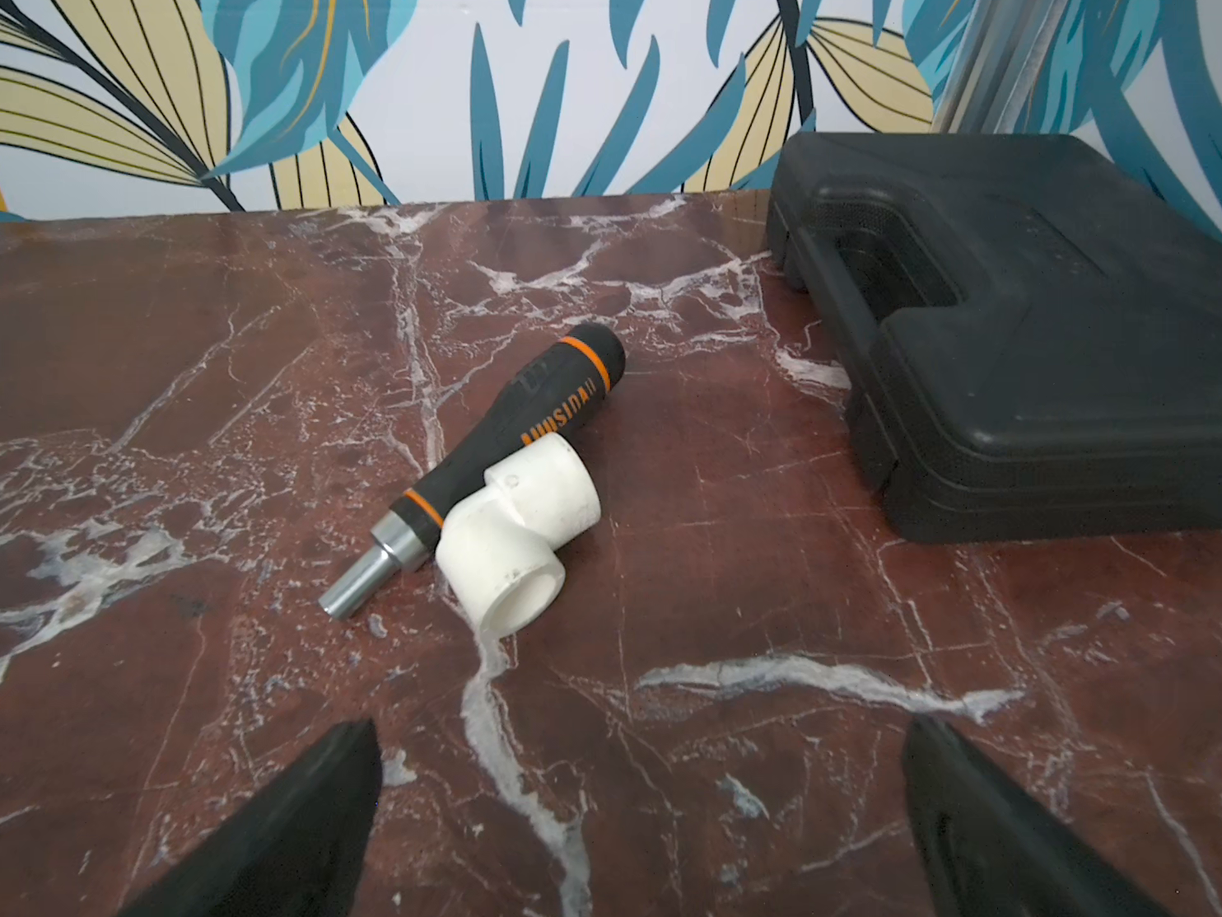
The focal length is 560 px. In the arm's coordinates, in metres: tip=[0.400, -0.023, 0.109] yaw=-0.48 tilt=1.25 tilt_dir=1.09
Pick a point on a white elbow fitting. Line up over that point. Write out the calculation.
White elbow fitting: at (533, 506)
Where the gripper would land: (630, 860)
Gap right in the image ≈ -0.037 m
Gap up in the image ≈ 0.089 m
Image right, in the arm's axes = (cos(yaw), sin(yaw)) = (cos(-0.48), sin(-0.48)) = (0.887, -0.462)
Image up, in the arm's axes = (-sin(yaw), cos(yaw)) = (0.462, 0.887)
Move = gap right × image right + gap up × image up = -0.037 × (0.887, -0.462) + 0.089 × (0.462, 0.887) = (0.008, 0.096) m
Target = tip + move = (0.400, -0.023) + (0.008, 0.096) = (0.408, 0.073) m
Distance to move = √(0.008² + 0.096²) = 0.096 m
Lined up before the move (within 0.02 m)? 0.096 ≥ 0.02, so no
